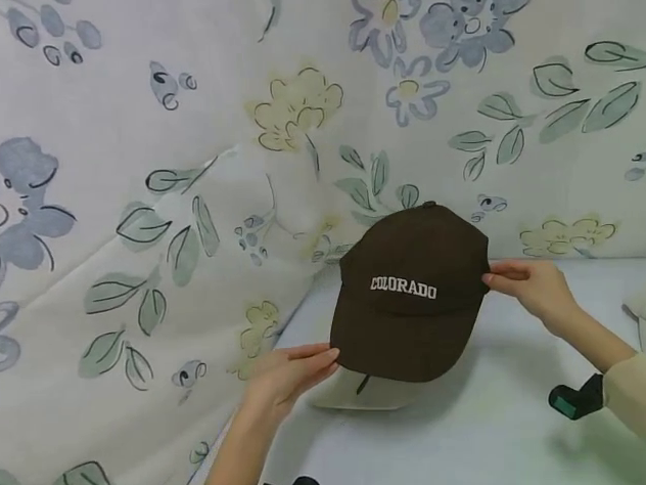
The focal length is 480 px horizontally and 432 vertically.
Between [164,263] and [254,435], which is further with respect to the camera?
[164,263]

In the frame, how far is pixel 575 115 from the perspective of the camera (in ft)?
1.70

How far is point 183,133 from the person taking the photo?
1.759 ft

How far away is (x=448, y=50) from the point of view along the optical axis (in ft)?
1.68

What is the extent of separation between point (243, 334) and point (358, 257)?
0.647 feet

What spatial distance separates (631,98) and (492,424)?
17.03 inches

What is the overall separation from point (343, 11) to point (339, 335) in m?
0.40

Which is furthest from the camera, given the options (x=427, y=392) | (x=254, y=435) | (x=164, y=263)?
(x=427, y=392)

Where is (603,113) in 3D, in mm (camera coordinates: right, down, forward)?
(320, -166, 506)

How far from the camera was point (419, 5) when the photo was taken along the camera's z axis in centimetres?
48.4

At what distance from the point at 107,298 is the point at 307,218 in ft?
0.99

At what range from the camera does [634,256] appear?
2.068ft

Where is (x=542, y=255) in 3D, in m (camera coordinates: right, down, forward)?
(0.335, 0.021, 0.689)

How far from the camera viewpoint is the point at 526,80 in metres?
0.52

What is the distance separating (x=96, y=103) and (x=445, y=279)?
1.212 feet

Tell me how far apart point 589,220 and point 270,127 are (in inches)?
17.55

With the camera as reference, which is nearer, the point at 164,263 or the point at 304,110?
the point at 164,263

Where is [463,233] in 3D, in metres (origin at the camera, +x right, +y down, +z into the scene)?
(0.154, -0.011, 0.510)

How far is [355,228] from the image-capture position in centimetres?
76.9

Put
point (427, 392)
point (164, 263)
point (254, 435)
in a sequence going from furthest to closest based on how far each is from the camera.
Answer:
point (427, 392) > point (164, 263) > point (254, 435)

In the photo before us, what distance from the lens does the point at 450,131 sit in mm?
597

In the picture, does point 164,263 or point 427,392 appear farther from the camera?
point 427,392

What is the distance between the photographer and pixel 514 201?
2.060 feet
